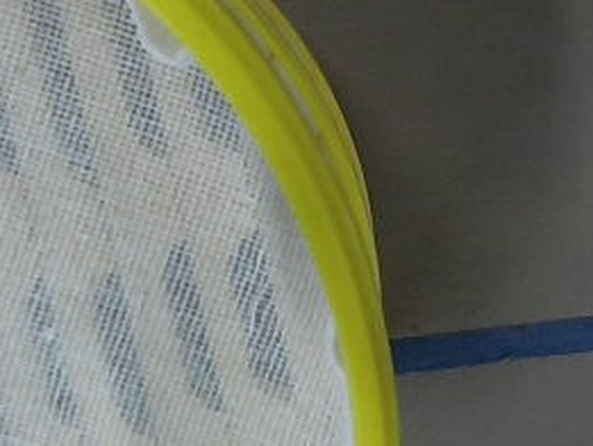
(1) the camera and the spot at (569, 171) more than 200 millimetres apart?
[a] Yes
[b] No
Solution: [a] Yes
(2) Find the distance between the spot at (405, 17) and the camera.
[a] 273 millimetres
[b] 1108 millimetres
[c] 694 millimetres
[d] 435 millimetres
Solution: [a] 273 millimetres
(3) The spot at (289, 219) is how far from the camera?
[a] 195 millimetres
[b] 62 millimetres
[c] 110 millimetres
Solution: [a] 195 millimetres
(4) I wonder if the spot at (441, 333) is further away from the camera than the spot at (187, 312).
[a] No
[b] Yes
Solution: [b] Yes
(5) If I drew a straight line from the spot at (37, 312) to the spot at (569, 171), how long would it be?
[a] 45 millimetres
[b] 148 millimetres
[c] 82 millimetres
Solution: [b] 148 millimetres
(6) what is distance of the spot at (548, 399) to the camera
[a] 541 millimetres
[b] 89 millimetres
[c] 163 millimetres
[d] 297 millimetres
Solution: [d] 297 millimetres
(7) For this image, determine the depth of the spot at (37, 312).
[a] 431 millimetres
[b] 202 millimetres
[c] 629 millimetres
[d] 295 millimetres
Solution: [b] 202 millimetres
